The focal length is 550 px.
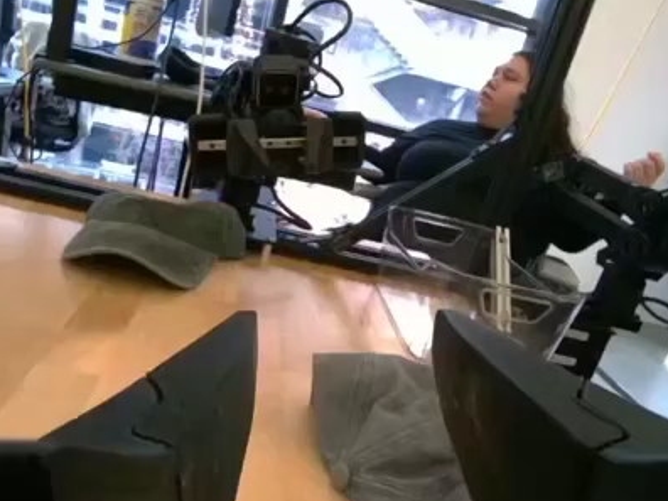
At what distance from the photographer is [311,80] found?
59.9cm

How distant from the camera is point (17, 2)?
304.5 cm

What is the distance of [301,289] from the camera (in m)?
0.669

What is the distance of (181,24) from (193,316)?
3.078 feet

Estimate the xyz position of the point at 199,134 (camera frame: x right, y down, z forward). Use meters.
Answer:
(-0.139, -0.120, 0.552)

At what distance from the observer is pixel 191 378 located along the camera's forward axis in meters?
0.072

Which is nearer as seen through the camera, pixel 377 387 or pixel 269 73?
pixel 377 387

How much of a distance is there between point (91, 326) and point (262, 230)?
1.117ft

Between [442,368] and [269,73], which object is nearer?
[442,368]

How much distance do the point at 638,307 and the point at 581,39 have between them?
418 millimetres

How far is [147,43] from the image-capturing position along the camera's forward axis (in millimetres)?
1379

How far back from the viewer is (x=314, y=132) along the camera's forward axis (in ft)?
1.847

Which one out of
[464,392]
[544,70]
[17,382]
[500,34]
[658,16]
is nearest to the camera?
[464,392]

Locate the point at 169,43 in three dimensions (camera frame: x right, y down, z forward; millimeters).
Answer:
(-382, -481, 1232)

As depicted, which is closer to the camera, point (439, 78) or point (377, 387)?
point (377, 387)

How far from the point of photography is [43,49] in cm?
106.8

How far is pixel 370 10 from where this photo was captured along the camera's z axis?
11.070 ft

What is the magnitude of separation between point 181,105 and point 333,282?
23.83 inches

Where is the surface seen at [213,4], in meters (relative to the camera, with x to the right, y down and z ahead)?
(-0.260, -0.529, 1.146)

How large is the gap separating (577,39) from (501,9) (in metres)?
3.127

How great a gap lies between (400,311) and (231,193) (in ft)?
0.899

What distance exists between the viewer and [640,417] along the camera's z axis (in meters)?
0.067

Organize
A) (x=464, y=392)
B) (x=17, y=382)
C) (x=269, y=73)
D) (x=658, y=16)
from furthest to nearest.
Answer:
(x=658, y=16) > (x=269, y=73) > (x=17, y=382) > (x=464, y=392)
